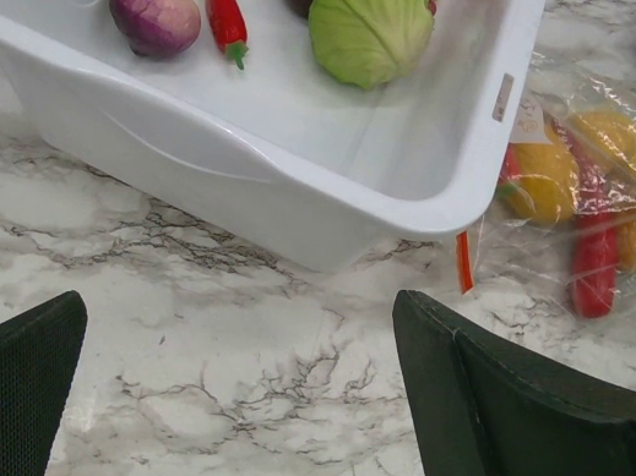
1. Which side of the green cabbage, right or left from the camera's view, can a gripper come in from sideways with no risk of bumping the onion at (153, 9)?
Right.
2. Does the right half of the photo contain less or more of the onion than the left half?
Less.
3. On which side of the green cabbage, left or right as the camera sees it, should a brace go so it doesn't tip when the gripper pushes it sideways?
Right.
